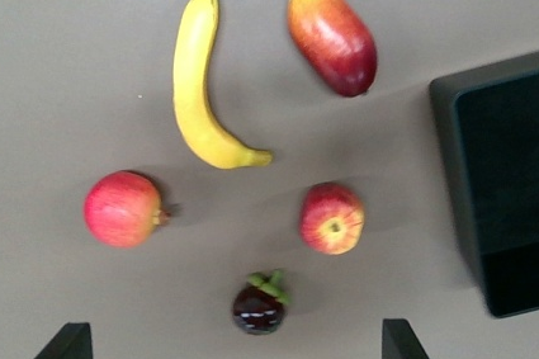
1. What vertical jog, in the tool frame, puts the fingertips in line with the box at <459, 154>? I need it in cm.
You'd move 3.0 centimetres up.
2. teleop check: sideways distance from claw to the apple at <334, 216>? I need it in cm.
From here, 7.3 centimetres right.
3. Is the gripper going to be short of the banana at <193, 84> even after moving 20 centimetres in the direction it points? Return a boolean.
True
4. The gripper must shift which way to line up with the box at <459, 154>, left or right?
Confirmed: right.
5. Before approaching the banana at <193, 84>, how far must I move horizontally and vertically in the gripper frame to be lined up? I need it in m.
Shift 0.067 metres left and 0.095 metres up.
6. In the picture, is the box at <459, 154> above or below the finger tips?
In the picture, the box at <459, 154> is above the finger tips.
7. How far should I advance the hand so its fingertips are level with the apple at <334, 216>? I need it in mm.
331 millimetres.
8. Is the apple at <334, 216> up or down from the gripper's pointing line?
It's down.
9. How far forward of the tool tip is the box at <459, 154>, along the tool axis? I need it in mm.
290 millimetres ahead.
